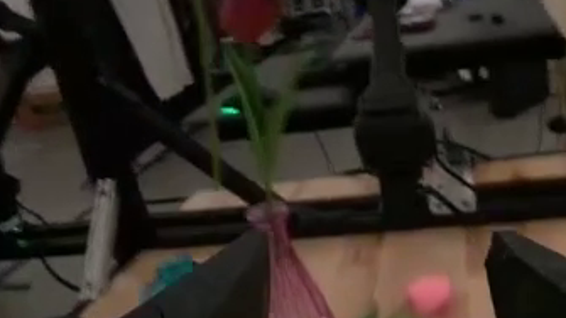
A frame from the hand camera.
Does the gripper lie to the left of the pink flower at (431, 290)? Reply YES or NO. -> YES
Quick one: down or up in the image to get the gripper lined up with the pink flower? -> down
